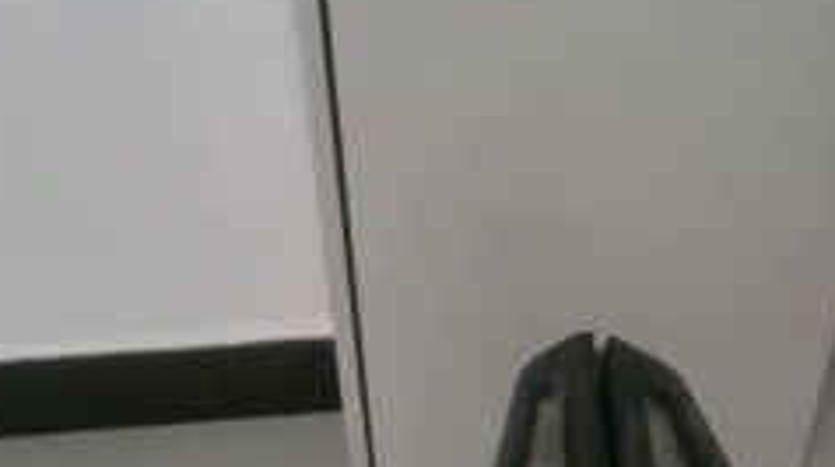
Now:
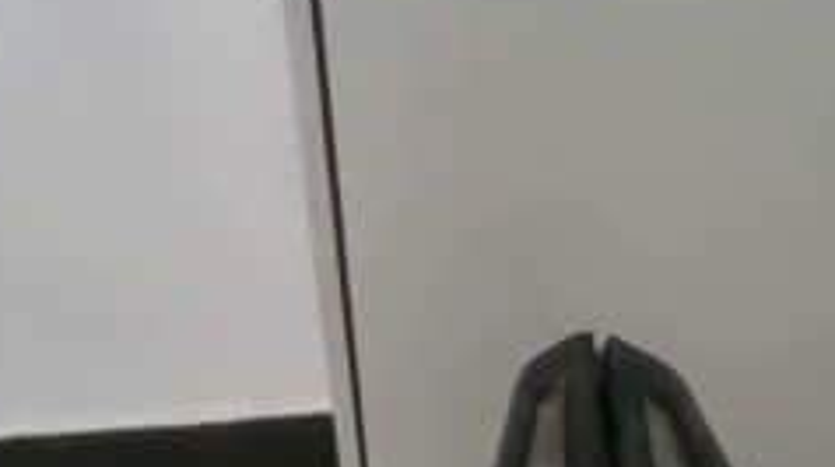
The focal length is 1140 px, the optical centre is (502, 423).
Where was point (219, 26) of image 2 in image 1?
out of view
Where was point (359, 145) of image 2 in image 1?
[356, 52]
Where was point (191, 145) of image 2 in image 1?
[193, 71]
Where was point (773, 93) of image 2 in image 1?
[746, 4]
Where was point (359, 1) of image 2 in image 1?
out of view
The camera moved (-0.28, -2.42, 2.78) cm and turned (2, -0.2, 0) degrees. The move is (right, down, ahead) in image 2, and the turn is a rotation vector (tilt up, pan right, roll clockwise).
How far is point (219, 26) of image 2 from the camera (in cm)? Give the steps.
Match in image 1: out of view, so can't triangulate
Estimated depth: about 56.8 cm
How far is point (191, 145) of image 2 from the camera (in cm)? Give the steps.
Match in image 1: (193, 71)
Lens distortion: small
Without the rotation = (193, 71) rotated by (-2, 0.2, 0) degrees = (200, 114)
Parallax in y = 114 - 145 = -31 px
Pixels from centre = 114 - 423 = -309 px
Depth = (focal length * move down - pixels from centre * move ahead) / parallax = (1140 * (-2.42) - (-309) * 2.78) / (-31) = (-2758.8 - (-859.02)) / (-31) = -1899.78 / (-31) = 61.3 cm
